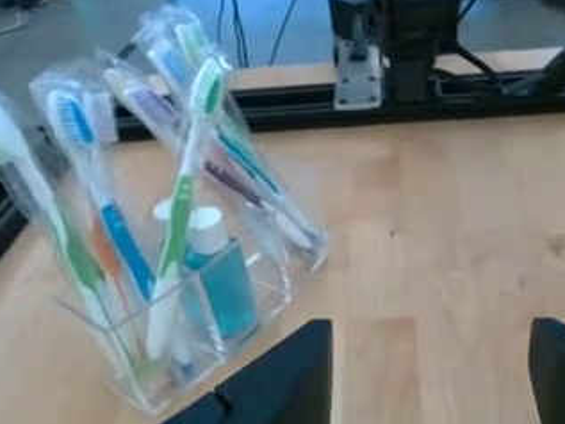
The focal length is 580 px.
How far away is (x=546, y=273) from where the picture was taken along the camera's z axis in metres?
0.399

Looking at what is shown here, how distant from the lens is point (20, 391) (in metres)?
0.401

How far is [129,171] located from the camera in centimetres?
61.4

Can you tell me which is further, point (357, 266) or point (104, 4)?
point (104, 4)

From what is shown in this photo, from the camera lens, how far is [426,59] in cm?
59.2

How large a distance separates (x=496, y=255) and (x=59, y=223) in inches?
11.73

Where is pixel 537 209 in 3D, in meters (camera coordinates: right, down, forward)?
(0.214, -0.003, 0.460)

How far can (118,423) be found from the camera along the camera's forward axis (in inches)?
14.37

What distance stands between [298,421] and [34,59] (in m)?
3.772

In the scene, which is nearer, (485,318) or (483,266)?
(485,318)

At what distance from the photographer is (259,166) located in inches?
16.32

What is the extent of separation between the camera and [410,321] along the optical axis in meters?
0.387

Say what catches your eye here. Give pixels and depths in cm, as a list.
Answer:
- cup (170, 300): 34.6 cm

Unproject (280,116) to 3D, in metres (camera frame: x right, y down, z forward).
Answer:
(0.001, -0.102, 0.635)

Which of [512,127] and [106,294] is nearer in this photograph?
[106,294]

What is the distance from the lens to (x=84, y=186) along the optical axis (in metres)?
0.337

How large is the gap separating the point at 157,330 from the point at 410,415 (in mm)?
156

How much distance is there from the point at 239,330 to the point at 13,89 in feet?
10.297
